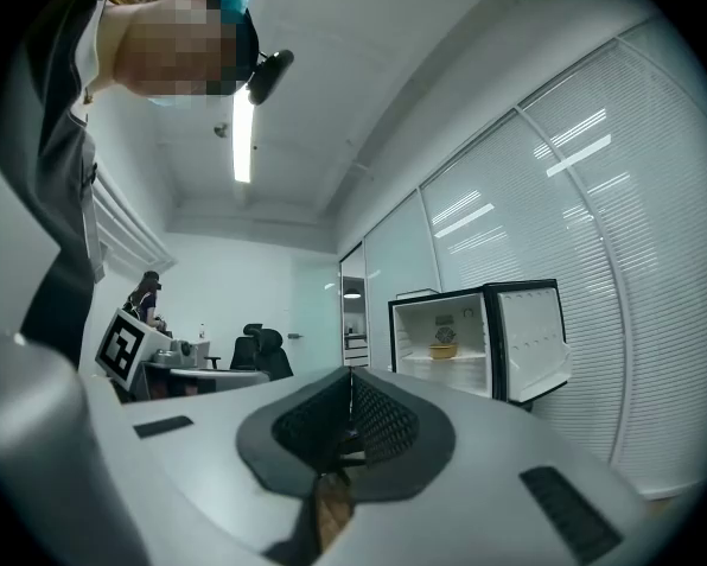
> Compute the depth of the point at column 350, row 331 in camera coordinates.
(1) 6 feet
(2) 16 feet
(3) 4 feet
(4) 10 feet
(4) 10 feet
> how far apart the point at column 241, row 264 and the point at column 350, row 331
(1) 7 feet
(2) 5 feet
(1) 7 feet
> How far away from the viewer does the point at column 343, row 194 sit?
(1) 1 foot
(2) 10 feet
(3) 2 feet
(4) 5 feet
(2) 10 feet
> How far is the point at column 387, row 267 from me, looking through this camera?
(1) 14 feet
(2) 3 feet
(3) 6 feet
(3) 6 feet
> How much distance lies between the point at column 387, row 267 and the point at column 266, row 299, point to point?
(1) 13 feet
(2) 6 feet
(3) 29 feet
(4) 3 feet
(2) 6 feet
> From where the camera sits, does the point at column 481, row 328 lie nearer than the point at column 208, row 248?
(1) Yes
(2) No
(1) Yes
